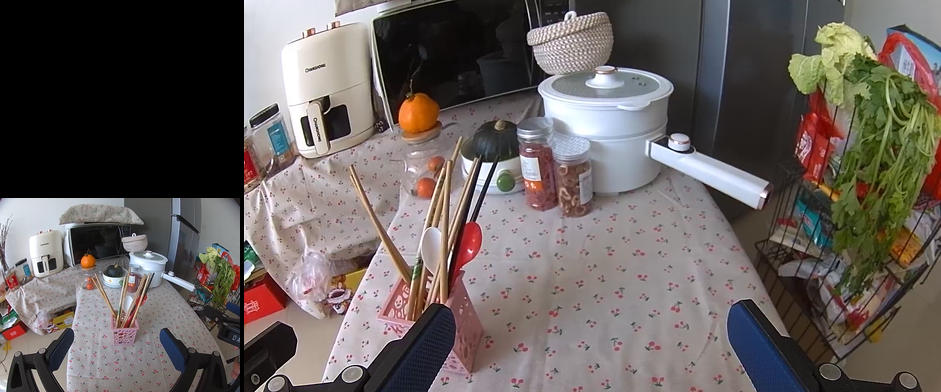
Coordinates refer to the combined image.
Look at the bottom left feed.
The distance separating the red spoon located at x=144, y=298 and the cherry-print tablecloth located at x=120, y=367 is roughly 0.221 metres.
Looking through the camera, the cherry-print tablecloth located at x=120, y=367 is about 0.253 metres away.
The depth of the white spoon located at x=127, y=302 is 0.305 metres.
The camera sees the red spoon located at x=144, y=298 at a depth of 0.294 metres.
The depth at the pink perforated holder located at x=124, y=334 is 0.281 metres.
Comparing the spot at pixel x=61, y=308 and the spot at pixel x=146, y=303, the smaller distance from the camera belongs to the spot at pixel x=146, y=303.
The spot at pixel x=143, y=327 appears at a camera distance of 0.382 metres.
